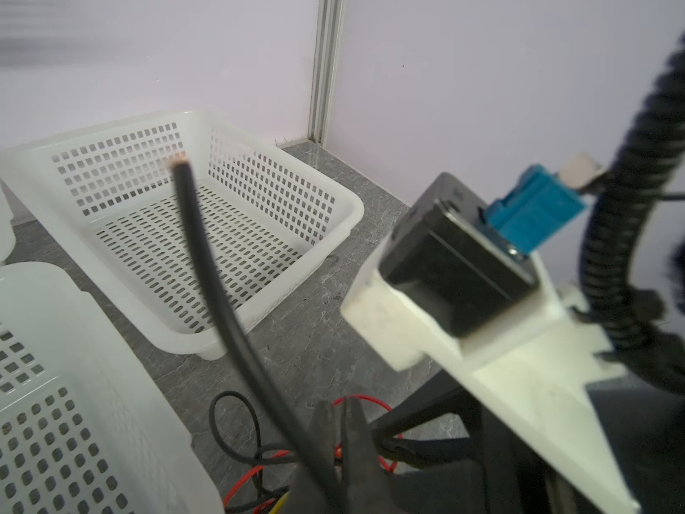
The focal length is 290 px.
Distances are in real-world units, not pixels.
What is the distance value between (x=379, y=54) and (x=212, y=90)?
317 millimetres

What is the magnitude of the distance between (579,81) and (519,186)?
0.457m

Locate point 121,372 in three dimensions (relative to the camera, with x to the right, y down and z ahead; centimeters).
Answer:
(-14.1, 6.9, 17.9)

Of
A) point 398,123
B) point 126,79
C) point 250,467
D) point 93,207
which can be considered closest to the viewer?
point 250,467

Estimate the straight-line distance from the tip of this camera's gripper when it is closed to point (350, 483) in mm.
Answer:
33

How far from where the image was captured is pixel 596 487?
0.268 ft

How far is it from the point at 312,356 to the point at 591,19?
508mm

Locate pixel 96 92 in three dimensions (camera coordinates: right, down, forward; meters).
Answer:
(-0.348, -0.217, 0.392)

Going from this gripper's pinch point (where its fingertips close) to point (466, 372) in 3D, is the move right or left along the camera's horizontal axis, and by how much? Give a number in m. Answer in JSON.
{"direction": "right", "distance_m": 0.037}

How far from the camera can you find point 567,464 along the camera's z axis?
0.083m

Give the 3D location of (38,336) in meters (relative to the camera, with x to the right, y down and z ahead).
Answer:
(-0.256, 0.062, 0.233)

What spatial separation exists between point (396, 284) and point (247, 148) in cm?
41.5

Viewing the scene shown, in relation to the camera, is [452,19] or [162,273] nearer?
[162,273]

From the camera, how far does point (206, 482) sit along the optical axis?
0.154 m

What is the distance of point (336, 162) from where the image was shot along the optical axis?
63.1cm

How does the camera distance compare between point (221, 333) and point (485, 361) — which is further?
point (485, 361)

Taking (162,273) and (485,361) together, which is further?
(162,273)

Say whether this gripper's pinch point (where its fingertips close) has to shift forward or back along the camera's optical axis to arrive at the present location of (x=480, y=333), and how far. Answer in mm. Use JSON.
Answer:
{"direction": "back", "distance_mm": 20}

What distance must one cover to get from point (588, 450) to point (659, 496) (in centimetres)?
1.6

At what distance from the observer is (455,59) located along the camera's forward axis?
473 mm

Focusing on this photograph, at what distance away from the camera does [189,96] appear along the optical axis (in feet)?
1.575

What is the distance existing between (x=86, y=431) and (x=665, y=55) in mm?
688

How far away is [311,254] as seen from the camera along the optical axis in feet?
0.932

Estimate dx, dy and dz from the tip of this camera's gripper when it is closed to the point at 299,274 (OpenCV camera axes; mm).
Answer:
(-35, -35, 169)

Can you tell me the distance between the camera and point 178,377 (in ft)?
0.927

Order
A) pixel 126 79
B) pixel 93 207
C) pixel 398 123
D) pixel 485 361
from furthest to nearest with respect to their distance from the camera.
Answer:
1. pixel 398 123
2. pixel 126 79
3. pixel 93 207
4. pixel 485 361

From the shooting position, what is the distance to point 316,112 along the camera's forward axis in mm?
684
